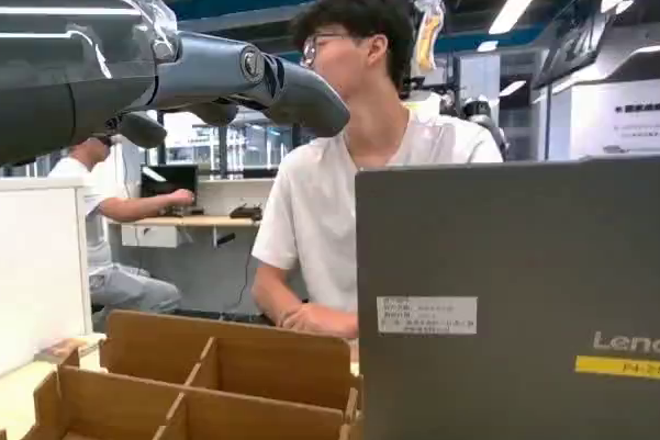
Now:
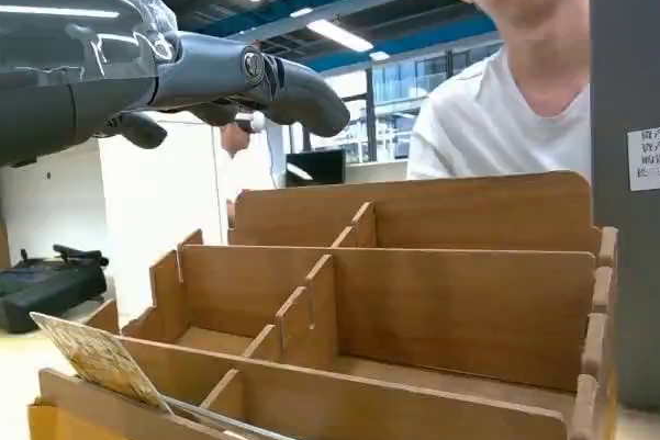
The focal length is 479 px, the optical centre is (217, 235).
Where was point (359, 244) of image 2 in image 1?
[206, 375]
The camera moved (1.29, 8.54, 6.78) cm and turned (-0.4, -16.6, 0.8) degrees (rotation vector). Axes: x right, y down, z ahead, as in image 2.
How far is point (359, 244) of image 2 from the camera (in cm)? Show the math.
In image 1: (206, 375)
Lens distortion: small
Corrected for the turn = (206, 375) rotated by (0.4, 16.6, -0.8) degrees = (350, 376)
Shift in y = 376 - 244 = 132 px
Pixels from centre = 376 - 235 = 141 px
Depth = (focal length × move down - pixels from centre × move ahead) / shift = (479 × 8.54 - 141 × 6.78) / 132 = (4090.66 - 955.98) / 132 = 3134.68 / 132 = 23.7 cm
